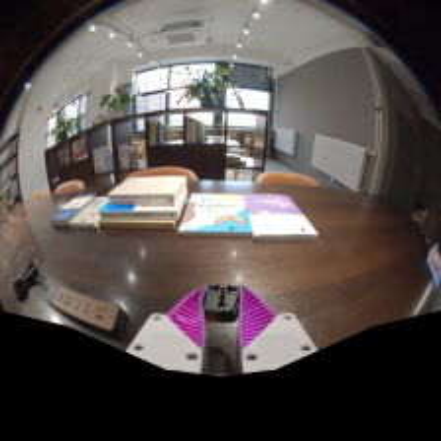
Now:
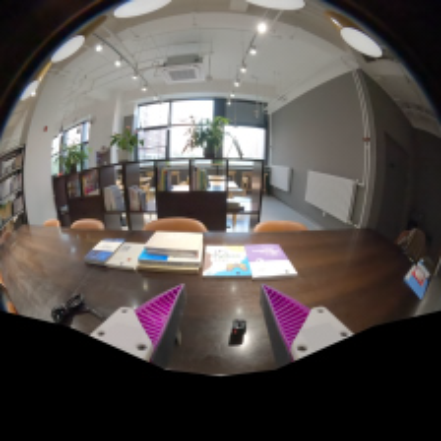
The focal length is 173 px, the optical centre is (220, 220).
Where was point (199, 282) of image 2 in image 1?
[174, 241]
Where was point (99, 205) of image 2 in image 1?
[88, 169]
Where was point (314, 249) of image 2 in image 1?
[332, 206]
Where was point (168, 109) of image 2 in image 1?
[167, 74]
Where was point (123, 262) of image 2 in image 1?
[85, 219]
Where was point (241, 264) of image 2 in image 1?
[236, 217]
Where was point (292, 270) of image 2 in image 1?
[310, 229]
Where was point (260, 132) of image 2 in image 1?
[265, 96]
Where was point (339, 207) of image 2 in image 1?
[348, 174]
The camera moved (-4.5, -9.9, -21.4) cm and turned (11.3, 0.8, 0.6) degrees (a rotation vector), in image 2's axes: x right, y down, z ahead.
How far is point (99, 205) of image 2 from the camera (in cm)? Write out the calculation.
In image 1: (88, 169)
Lens distortion: too large to triangulate
Depth by eye ≈ 183.4 cm
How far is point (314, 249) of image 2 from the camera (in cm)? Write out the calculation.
In image 1: (332, 206)
Lens distortion: too large to triangulate
Depth by eye ≈ 86.4 cm
